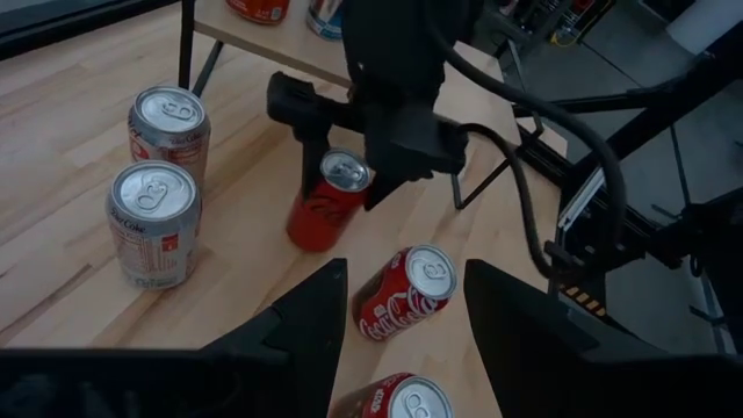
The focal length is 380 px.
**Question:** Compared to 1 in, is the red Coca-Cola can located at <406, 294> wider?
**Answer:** Yes

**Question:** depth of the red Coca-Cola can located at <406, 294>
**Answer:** 33.1 cm

